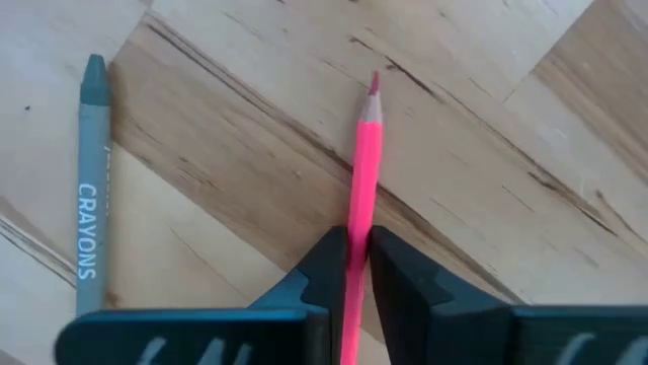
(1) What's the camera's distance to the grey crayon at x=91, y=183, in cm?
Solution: 10 cm
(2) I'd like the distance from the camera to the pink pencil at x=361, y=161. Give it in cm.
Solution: 10 cm
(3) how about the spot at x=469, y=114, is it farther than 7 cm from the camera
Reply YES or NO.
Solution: YES
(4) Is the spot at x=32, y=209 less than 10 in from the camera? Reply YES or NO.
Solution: YES
